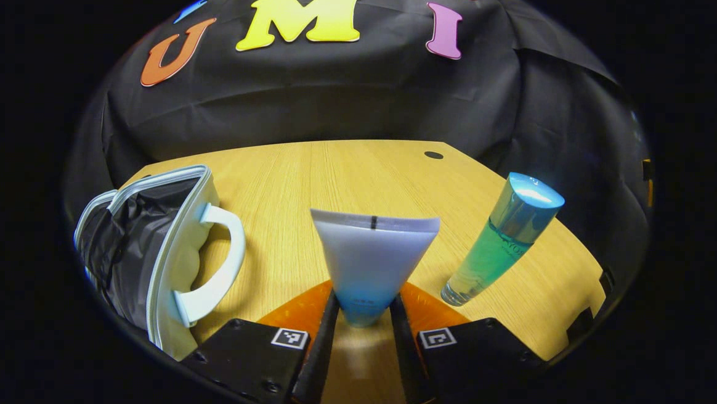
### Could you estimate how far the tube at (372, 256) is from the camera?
It's 75 millimetres away.

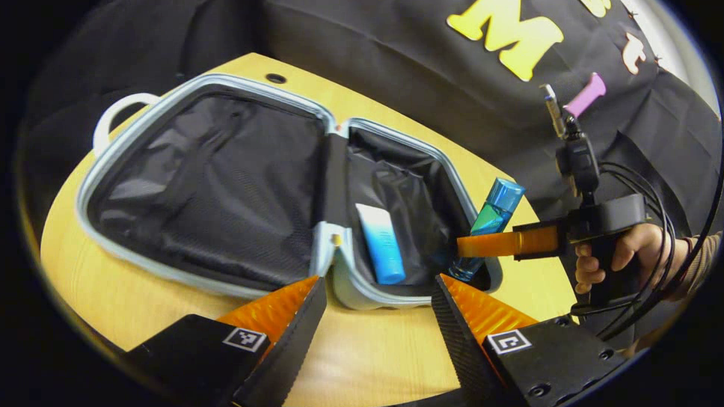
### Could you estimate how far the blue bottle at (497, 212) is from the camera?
It's 255 millimetres away.

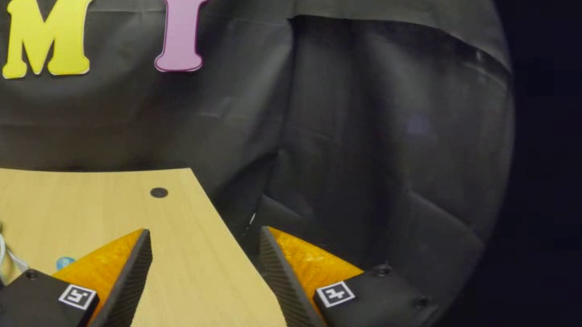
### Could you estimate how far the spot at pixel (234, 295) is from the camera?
It's 429 millimetres away.

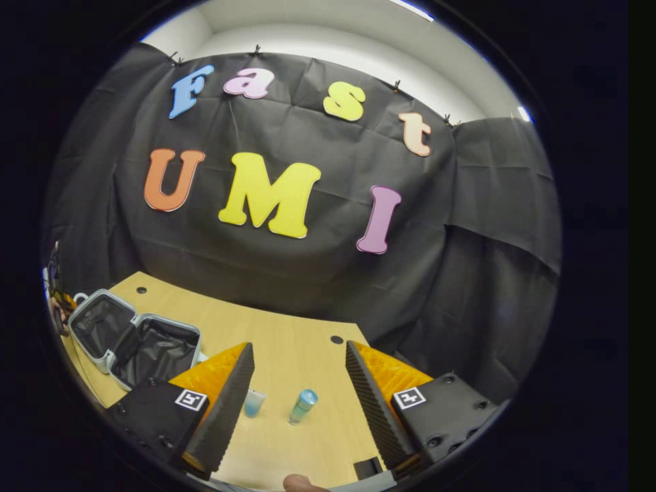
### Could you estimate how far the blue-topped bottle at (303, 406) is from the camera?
It's 287 millimetres away.

